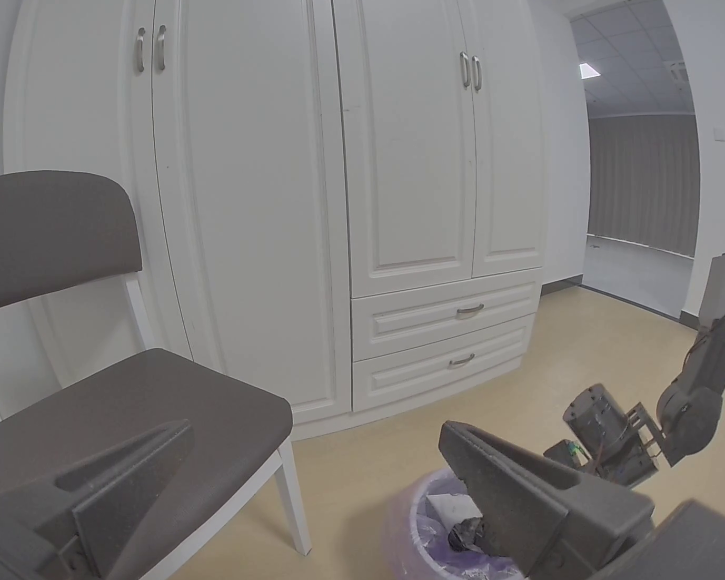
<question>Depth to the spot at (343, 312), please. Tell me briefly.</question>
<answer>Close to 26.6 inches.</answer>
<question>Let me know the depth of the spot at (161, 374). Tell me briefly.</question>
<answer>Estimated at 13.9 inches.</answer>
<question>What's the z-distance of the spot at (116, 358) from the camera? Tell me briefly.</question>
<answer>Maybe 18.4 inches.</answer>
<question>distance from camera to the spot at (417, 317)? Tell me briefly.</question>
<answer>I'd estimate 30.5 inches.</answer>
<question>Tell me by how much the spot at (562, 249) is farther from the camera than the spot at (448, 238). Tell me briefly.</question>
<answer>47.7 inches farther.</answer>
